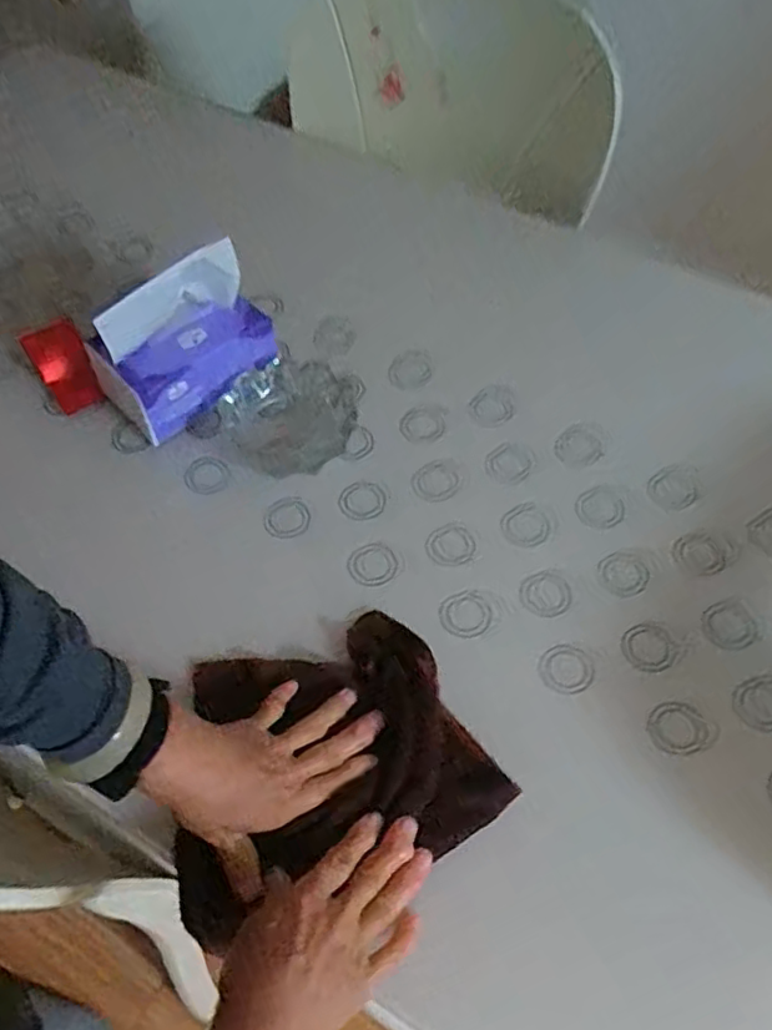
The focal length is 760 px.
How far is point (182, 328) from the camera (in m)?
0.702
